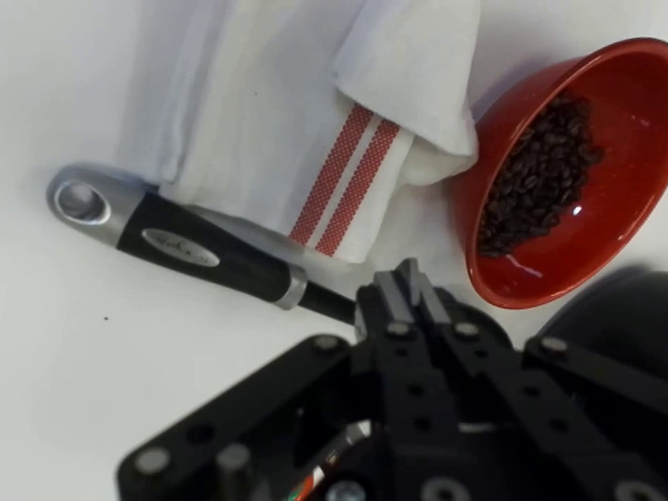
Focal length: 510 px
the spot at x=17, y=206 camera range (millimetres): 206
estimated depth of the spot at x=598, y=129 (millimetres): 341
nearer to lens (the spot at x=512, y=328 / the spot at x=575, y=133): spot at x=575, y=133
